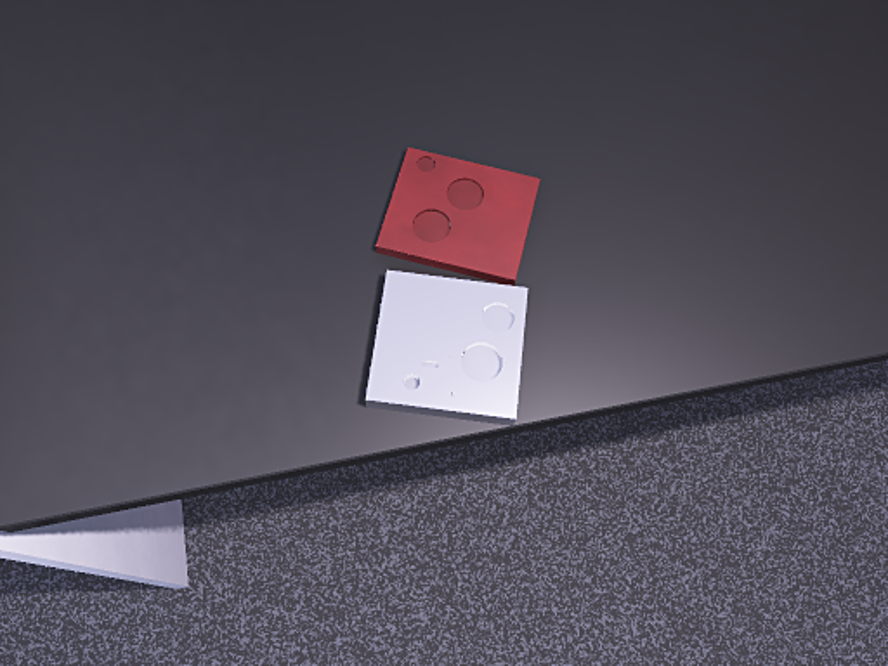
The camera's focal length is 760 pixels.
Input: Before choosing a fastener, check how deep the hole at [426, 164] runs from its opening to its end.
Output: About 0.3 centimeters
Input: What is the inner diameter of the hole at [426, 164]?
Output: About 2.0 centimeters
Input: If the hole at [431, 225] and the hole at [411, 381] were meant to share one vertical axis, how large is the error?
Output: About 18.0 centimeters
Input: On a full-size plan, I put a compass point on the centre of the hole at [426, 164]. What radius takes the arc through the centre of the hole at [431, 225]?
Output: About 7.7 centimeters
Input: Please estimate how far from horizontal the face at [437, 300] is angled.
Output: About 0°
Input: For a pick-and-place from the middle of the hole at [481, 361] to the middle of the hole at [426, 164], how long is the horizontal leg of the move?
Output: About 24.1 centimeters
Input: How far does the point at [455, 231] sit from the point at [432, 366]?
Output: About 15.7 centimeters
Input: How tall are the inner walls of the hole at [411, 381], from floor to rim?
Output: About 1.1 centimeters
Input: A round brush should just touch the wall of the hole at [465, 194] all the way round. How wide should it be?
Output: About 4.1 centimeters
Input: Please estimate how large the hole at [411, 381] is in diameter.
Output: About 1.6 centimeters
